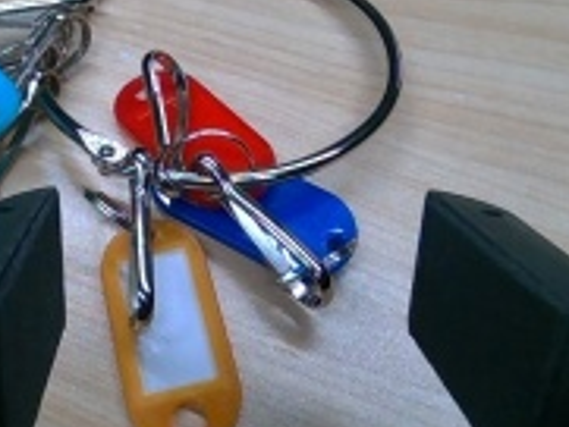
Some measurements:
What's nearer the camera in this picture, the spot at [55, 381] or the spot at [61, 42]?
Answer: The spot at [55, 381].
depth of the spot at [359, 237]
Answer: 15.1 centimeters.
how far is it the spot at [385, 130] to the spot at [174, 318]
Answer: 6.9 centimeters.
Which of the spot at [385, 130] and the spot at [174, 318] is at the greater distance from the camera?
Answer: The spot at [385, 130].
What distance separates the spot at [315, 409] from the camera?
Answer: 13.0 centimeters.
